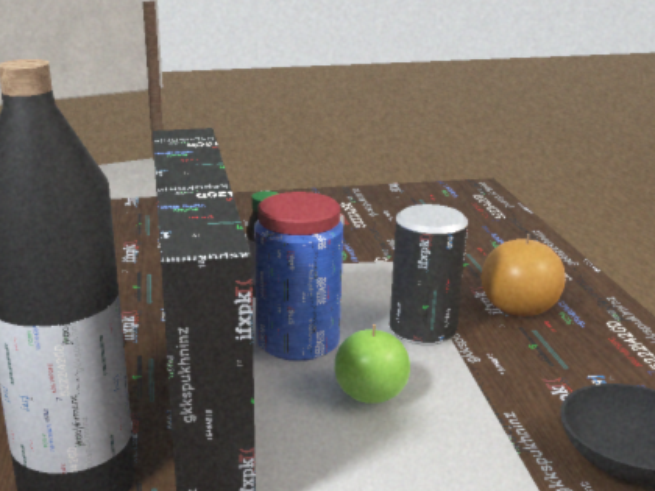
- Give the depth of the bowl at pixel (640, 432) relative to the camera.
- 27.4 in.
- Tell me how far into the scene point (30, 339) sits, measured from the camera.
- 20.7 in.
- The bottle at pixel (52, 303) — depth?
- 20.4 in.
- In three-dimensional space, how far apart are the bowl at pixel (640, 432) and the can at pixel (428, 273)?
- 8.6 in.
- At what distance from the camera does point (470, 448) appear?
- 26.6 in.
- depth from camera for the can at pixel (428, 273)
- 31.0 in.
